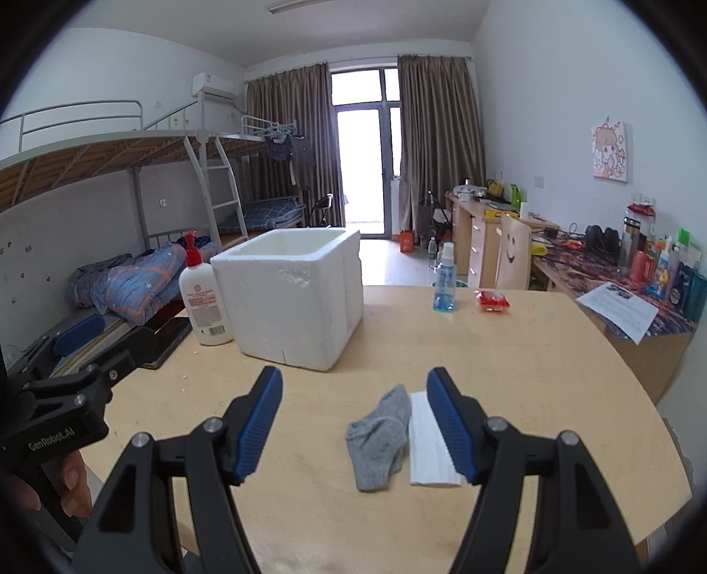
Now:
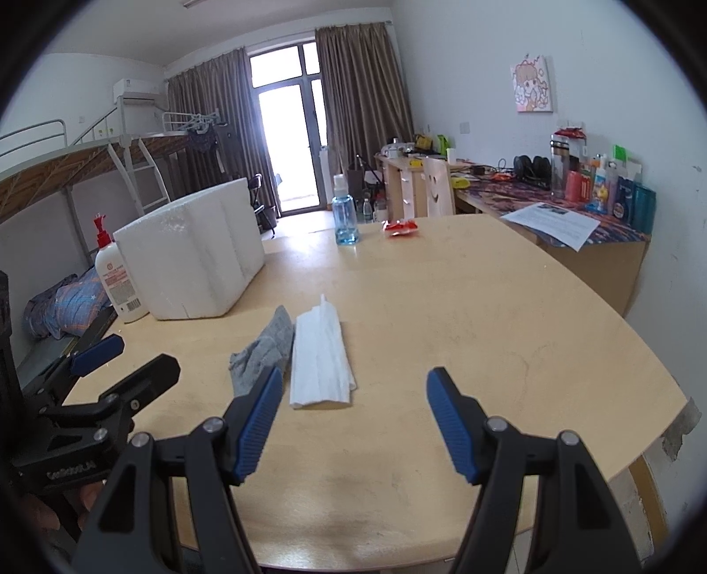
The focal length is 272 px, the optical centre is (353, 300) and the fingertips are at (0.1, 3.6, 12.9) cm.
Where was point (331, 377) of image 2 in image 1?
[450, 463]
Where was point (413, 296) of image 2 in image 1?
[509, 384]
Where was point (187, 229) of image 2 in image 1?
[311, 286]
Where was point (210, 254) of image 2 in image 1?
[328, 312]
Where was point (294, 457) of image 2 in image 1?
[410, 525]
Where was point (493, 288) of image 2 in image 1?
[572, 384]
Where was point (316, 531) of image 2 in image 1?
out of view
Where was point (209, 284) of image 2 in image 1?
[322, 340]
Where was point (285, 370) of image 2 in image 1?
[402, 448]
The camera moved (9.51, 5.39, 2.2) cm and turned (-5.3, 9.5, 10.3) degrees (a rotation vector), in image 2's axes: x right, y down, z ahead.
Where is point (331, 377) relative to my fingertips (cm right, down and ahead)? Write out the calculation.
Match in image 1: (450, 463)
Lens distortion: too large to triangulate
Depth by eye ~ 21.3 cm
Right of the camera ~ -1.8 cm
Down from the camera ~ 6.2 cm
Offset = (right, down, depth) - fingertips = (-1.8, 6.2, 21.3) - (0.1, 3.6, 12.9) = (-1.9, 2.6, 8.4) cm
Would the fingertips close on that exact spot? no
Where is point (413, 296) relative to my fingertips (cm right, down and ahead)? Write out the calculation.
Match in image 1: (509, 384)
Lens distortion: too large to triangulate
Depth by eye ~ 32.6 cm
Right of the camera = (x - centre x) * depth / focal length = (413 - 353) * 32.6 / 272 = 7.2 cm
Down from the camera = (y - centre y) * depth / focal length = (296 - 300) * 32.6 / 272 = -0.5 cm
Offset = (right, down, depth) - fingertips = (7.2, -0.5, 32.6) - (0.1, 3.6, 12.9) = (7.1, -4.1, 19.7) cm
Would the fingertips close on that exact spot? no
